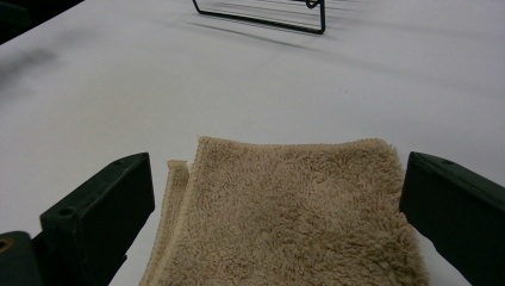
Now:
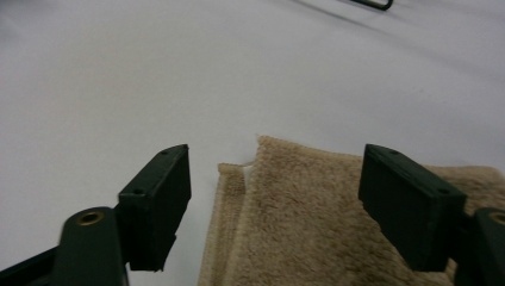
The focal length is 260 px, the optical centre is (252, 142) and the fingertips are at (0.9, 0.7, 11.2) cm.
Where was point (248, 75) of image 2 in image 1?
[205, 96]
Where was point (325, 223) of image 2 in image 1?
[249, 198]
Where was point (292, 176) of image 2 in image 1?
[226, 166]
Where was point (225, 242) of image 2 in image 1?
[171, 221]
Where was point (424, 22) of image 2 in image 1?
[354, 39]
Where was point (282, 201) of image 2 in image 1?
[217, 186]
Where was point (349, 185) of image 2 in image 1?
[269, 167]
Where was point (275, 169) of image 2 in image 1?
[212, 161]
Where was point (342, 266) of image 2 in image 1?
[258, 228]
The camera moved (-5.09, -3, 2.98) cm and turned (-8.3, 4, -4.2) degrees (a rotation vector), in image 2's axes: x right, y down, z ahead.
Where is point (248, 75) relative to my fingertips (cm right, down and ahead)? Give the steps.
In image 1: (205, 96)
Lens distortion: small
Corrected for the turn = (205, 96) rotated by (8.3, -4, 4.2) degrees = (189, 51)
Parallax in x = 189 − 248 = -59 px
Pixels from centre = 189 − 252 = -63 px
Depth = (focal length × move right − pixels from centre × move ahead) ÷ parallax = (260 × (-5.09) − (-63) × 2.98) ÷ (-59) = (-1323.4 − (-187.74)) ÷ (-59) = -1135.66 ÷ (-59) = 19.2 cm
Right of the camera = (x − centre x) × depth ÷ focal length = (248 − 252) × 19.2 ÷ 260 = -0.3 cm
Down from the camera = (y − centre y) × depth ÷ focal length = (75 − 142) × 19.2 ÷ 260 = -4.9 cm
Offset = (right, down, depth) − fingertips = (-0.3, -4.9, 19.2) − (0.9, 0.7, 11.2) = (-1.2, -5.6, 8.0) cm
Between the fingers? no
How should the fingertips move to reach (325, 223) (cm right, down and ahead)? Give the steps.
In image 1: (249, 198)
Lens distortion: small
Corrected for the turn = (249, 198) rotated by (8.3, -4, 4.2) degrees = (228, 159)
Parallax in x = 228 − 325 = -97 px
Pixels from centre = 228 − 252 = -24 px
Depth = (focal length × move right − pixels from centre × move ahead) ÷ parallax = (260 × (-5.09) − (-24) × 2.98) ÷ (-97) = (-1323.4 − (-71.52)) ÷ (-97) = -1251.88 ÷ (-97) = 12.9 cm
Right of the camera = (x − centre x) × depth ÷ focal length = (325 − 252) × 12.9 ÷ 260 = 3.6 cm
Down from the camera = (y − centre y) × depth ÷ focal length = (223 − 142) × 12.9 ÷ 260 = 4.0 cm
Offset = (right, down, depth) − fingertips = (3.6, 4.0, 12.9) − (0.9, 0.7, 11.2) = (2.7, 3.3, 1.7) cm
Between the fingers? no
